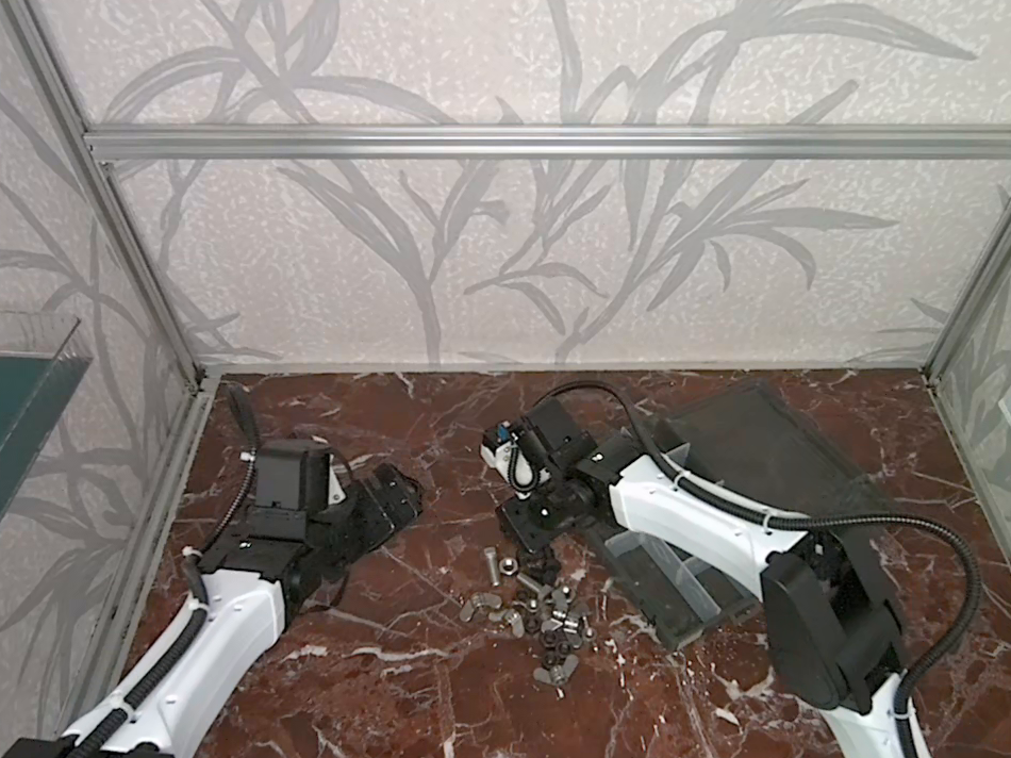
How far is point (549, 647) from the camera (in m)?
0.932
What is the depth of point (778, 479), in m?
1.105
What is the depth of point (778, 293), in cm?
118.3
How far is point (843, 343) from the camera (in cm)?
126.2
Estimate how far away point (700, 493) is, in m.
0.660
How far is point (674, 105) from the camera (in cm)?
96.2
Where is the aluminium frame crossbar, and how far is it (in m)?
(147, 138), 0.962 m
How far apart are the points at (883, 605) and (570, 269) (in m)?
0.694
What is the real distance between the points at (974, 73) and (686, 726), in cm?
83.5
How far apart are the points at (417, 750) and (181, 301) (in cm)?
74.3
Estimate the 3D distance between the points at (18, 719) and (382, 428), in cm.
56.5
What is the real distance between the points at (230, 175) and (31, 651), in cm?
62.4
